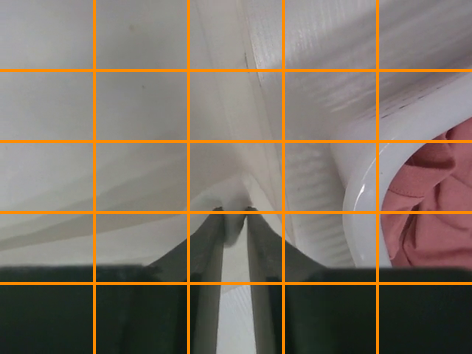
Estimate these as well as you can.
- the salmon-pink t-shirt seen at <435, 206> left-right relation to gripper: Right.
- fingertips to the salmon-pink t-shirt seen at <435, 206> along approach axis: 3.1 centimetres.
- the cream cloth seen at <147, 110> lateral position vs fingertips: Left by 5.7 centimetres.
